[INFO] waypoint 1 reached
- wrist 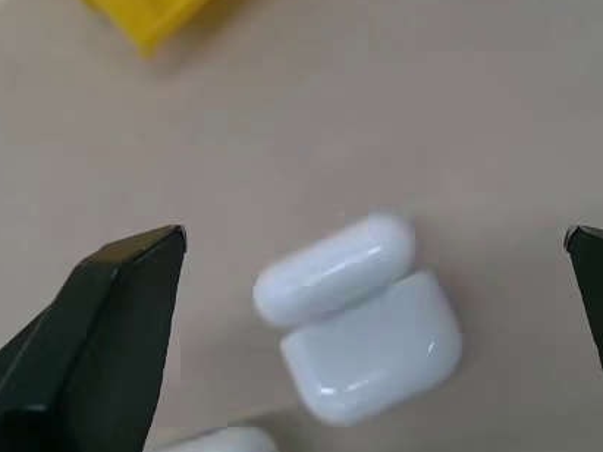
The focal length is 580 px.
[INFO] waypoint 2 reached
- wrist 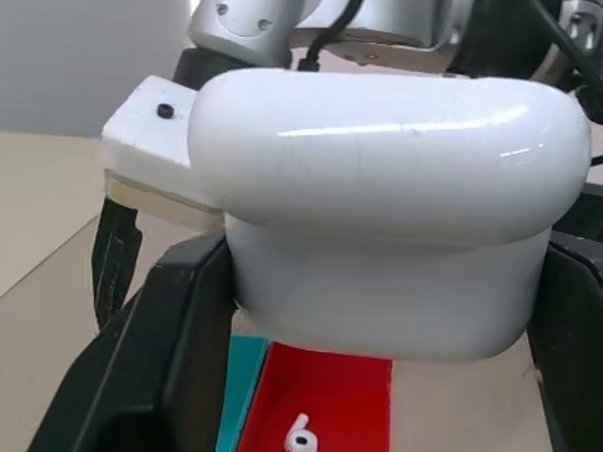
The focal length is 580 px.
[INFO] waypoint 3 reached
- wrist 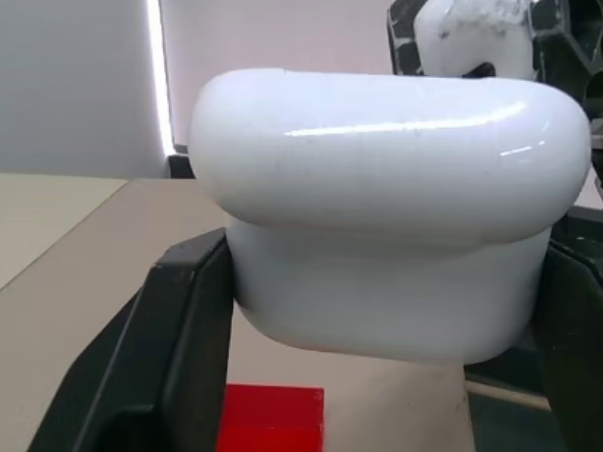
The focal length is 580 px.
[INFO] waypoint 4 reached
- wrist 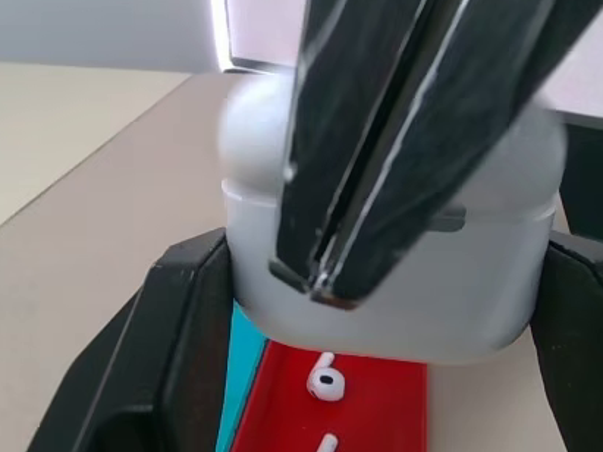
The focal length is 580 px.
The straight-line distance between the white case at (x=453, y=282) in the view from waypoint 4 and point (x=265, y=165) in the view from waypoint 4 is 3cm.
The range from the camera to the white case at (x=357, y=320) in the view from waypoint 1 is 15cm.
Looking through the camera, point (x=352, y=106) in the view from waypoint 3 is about 7cm away.
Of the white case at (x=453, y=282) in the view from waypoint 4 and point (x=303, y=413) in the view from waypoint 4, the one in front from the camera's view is the white case at (x=453, y=282) in the view from waypoint 4.
